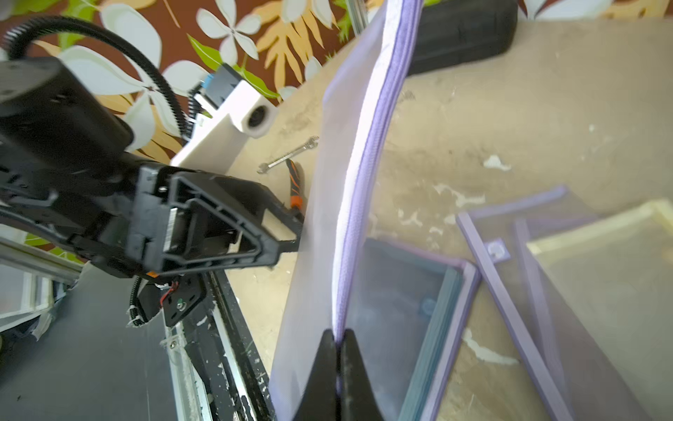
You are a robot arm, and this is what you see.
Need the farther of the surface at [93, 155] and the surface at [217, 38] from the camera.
the surface at [217, 38]
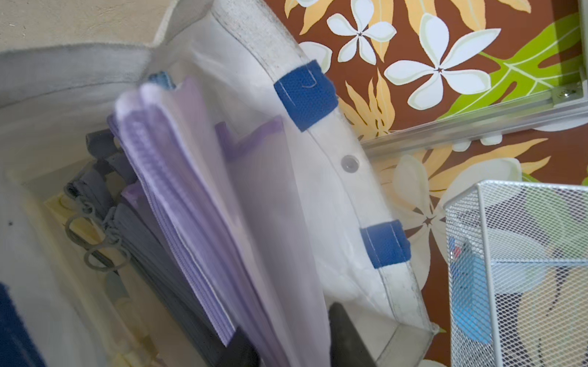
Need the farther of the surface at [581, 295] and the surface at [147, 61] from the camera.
the surface at [581, 295]
